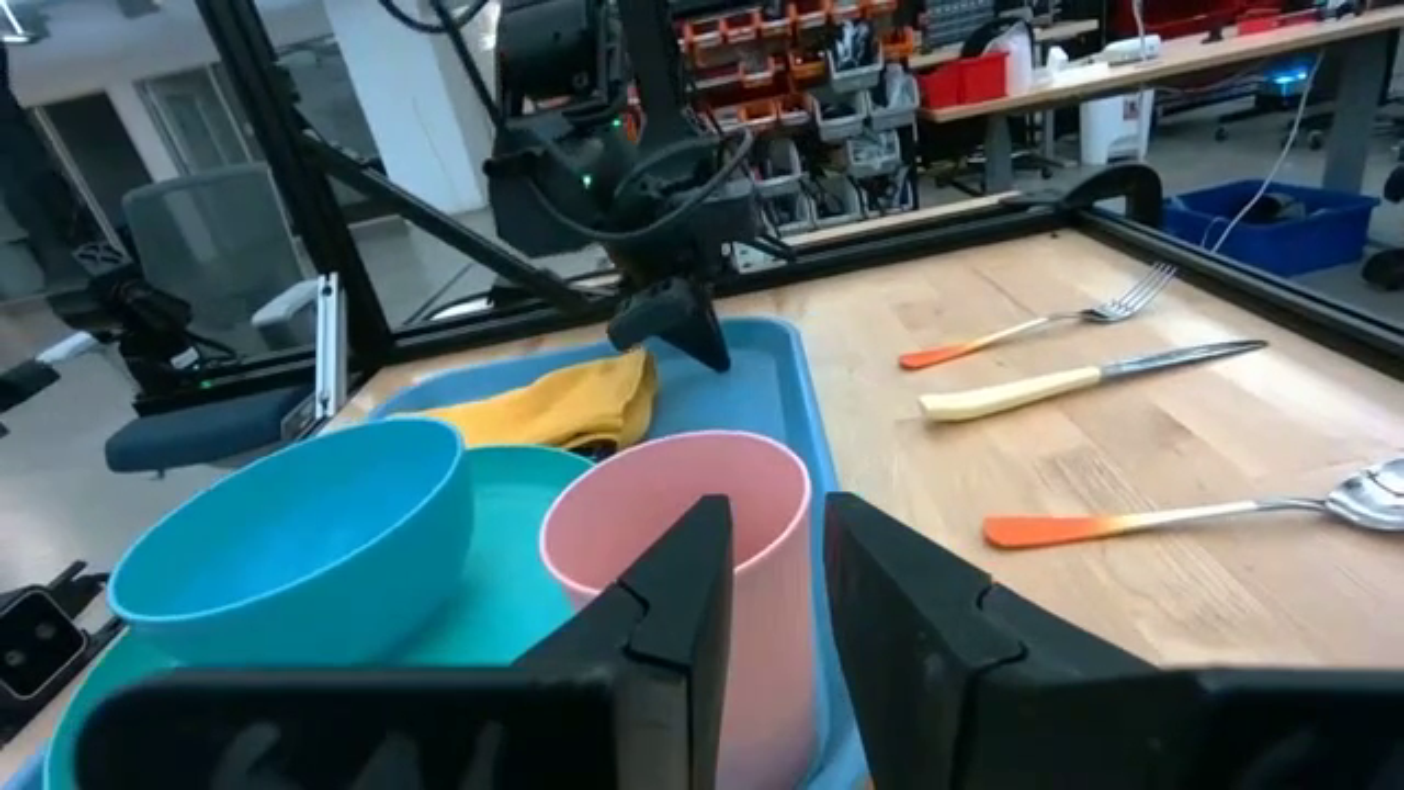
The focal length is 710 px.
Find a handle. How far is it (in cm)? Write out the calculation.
Pixel: (948, 407)
Edges: (924, 411), (1101, 380)
Size in pixels = sqrt((1101 - 924)^2 + (411 - 380)^2) = 180 px
Physical size ≈ 10.8 cm
Depth = focal length * physical size / size in pixels = 710 * 10.8 / 180 = 42.6 cm
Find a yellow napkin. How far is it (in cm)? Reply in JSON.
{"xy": [582, 407], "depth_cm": 46.5}
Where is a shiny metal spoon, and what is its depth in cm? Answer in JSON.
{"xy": [1363, 501], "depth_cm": 27.9}
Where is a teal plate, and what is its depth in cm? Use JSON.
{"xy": [510, 606], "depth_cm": 33.6}
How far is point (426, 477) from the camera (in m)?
0.37
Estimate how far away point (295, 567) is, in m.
0.36
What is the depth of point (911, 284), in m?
0.63
